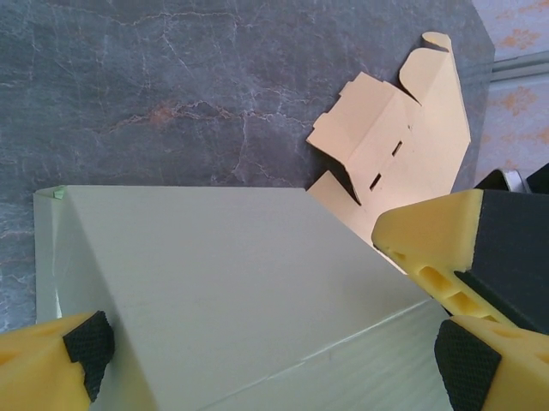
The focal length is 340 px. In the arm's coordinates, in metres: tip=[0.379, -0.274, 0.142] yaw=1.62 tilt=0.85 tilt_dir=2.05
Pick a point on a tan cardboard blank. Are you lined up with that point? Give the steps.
Tan cardboard blank: at (399, 145)
Where the gripper would land if lowered straight down: (241, 315)
Offset right in the picture ≈ 0.260 m
Offset up in the picture ≈ 0.061 m
Picture right, in the arm's axes = (cos(yaw), sin(yaw)) = (cos(1.62), sin(1.62)) = (-0.049, 0.999)
Picture up, in the arm's axes = (-sin(yaw), cos(yaw)) = (-0.999, -0.049)
Move = offset right × picture right + offset up × picture up = 0.260 × (-0.049, 0.999) + 0.061 × (-0.999, -0.049) = (-0.074, 0.257) m
Target = tip + move = (0.379, -0.274) + (-0.074, 0.257) = (0.305, -0.017) m
Length of the move = √((-0.074)² + 0.257²) = 0.267 m
Lined up (within 0.02 m)? 0.267 ≥ 0.02, so no
